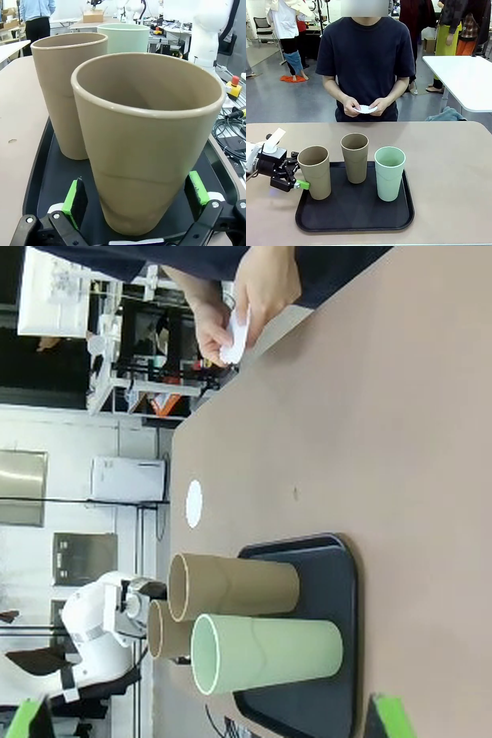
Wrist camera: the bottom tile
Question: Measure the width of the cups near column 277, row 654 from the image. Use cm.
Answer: About 7.5 centimetres across.

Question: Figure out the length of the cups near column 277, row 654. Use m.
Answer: It's about 0.177 metres long.

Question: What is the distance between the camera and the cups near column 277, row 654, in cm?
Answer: 59.9 centimetres from the camera.

